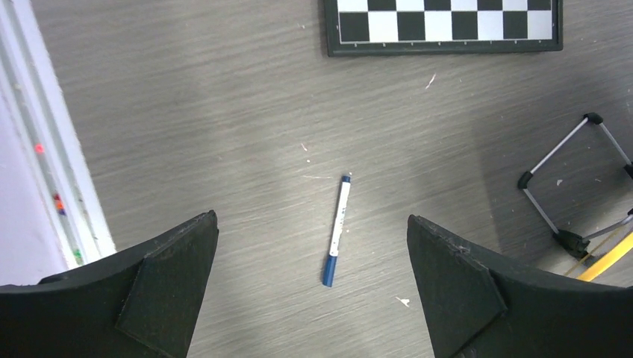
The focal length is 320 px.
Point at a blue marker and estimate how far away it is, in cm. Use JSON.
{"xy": [328, 272], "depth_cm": 40.4}
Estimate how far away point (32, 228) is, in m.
0.348
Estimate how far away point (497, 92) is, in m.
0.432
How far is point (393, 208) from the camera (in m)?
0.421
